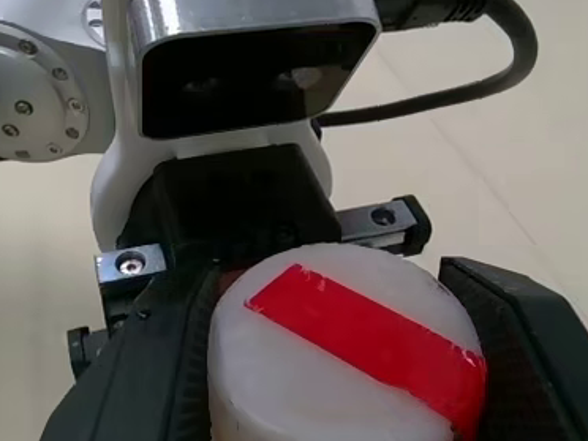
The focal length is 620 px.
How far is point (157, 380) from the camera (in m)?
0.069
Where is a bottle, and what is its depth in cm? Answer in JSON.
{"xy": [343, 433], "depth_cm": 7.5}
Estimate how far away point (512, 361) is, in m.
0.074
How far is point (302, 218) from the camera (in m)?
0.138
